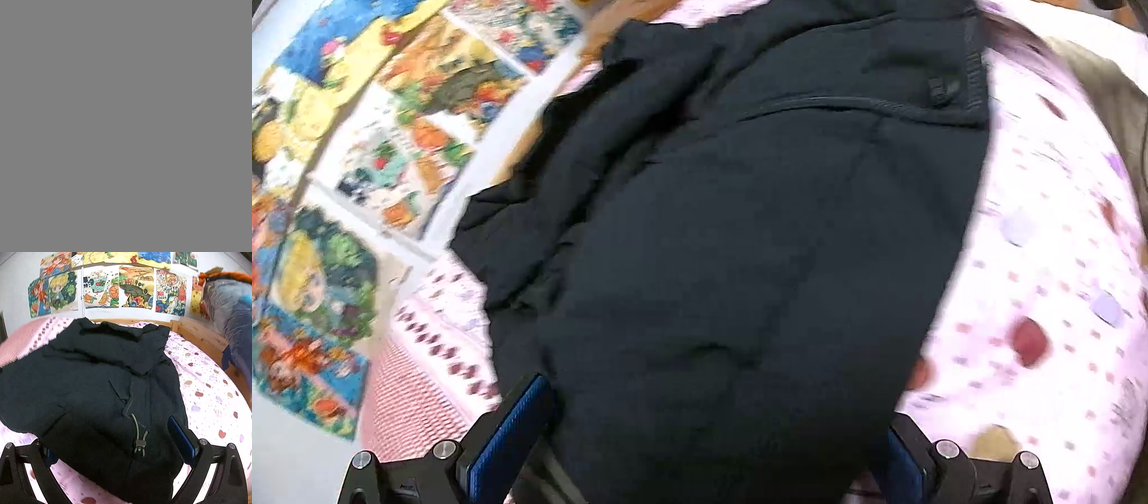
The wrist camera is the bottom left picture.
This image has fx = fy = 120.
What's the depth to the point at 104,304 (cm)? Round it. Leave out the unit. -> 76
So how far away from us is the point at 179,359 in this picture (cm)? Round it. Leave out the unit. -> 35
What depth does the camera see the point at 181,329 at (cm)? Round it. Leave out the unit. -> 81
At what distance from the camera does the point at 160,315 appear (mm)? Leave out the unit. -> 829
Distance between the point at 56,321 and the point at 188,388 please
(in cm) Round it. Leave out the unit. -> 71
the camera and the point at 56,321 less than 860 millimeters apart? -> yes
